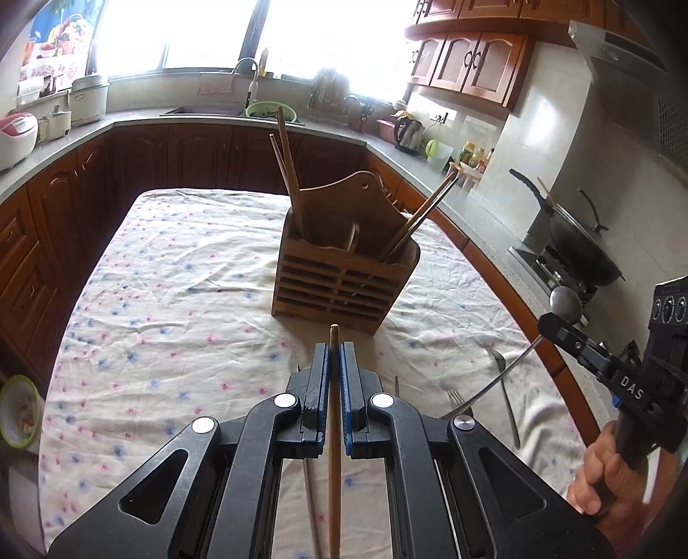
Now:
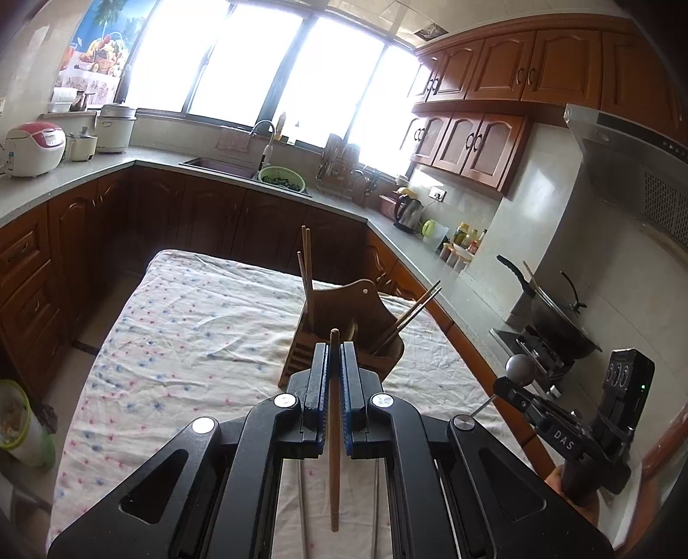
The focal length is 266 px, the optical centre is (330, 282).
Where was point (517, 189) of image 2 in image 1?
[524, 106]
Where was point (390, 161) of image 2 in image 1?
[386, 88]
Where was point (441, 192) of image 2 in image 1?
[442, 114]
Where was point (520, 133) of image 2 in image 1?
[522, 50]
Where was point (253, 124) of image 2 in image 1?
[234, 65]
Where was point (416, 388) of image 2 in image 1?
[436, 308]
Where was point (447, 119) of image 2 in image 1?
[442, 40]
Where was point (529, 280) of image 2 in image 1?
[546, 196]
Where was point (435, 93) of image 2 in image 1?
[426, 15]
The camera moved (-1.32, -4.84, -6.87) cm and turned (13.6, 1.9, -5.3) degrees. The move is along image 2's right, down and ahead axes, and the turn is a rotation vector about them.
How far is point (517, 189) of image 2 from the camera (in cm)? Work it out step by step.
In image 1: (524, 106)
Lens distortion: too large to triangulate
Depth ≈ 91.1 cm
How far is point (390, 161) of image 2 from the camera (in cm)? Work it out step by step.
In image 1: (386, 88)
Lens distortion: too large to triangulate
Depth ≈ 209.0 cm
